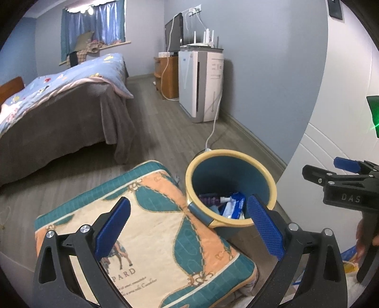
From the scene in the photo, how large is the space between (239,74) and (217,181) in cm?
77.1

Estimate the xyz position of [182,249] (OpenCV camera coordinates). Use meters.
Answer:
(-0.015, 0.197, 0.263)

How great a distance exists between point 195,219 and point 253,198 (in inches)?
9.66

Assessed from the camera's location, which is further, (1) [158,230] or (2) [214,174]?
(2) [214,174]

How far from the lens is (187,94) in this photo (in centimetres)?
108.2

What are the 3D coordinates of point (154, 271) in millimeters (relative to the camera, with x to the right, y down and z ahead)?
(-74, 239, 227)

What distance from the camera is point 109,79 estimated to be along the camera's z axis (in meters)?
0.589

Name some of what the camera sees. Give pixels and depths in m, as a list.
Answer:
- patterned cushion (146, 239): 0.282 m

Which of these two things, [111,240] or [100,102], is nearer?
[111,240]

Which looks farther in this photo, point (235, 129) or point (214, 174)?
point (235, 129)

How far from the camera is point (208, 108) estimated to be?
1.090 m

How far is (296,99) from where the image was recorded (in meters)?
0.523

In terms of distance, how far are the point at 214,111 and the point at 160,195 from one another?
0.928 meters

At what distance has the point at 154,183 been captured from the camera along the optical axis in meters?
0.399

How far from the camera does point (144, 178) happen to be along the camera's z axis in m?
0.406

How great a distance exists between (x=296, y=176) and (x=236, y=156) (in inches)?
11.38

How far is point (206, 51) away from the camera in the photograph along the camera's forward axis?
78.5cm

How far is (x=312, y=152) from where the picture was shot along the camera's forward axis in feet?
1.251
